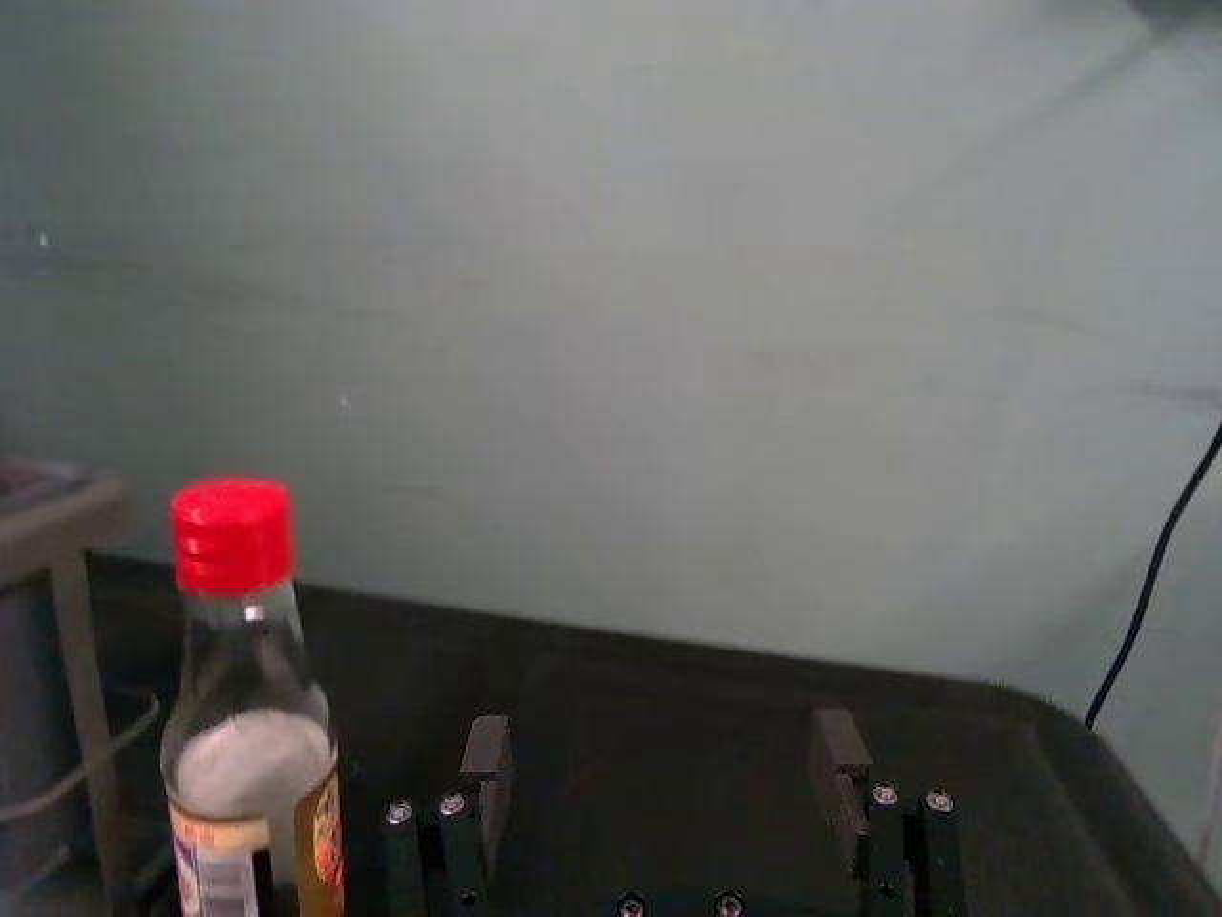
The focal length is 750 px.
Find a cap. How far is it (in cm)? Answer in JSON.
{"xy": [231, 524], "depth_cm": 19.6}
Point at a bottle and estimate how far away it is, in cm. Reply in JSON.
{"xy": [249, 744], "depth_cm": 21.2}
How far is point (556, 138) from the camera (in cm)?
70.2
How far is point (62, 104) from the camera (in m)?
0.75
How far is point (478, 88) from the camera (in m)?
0.70
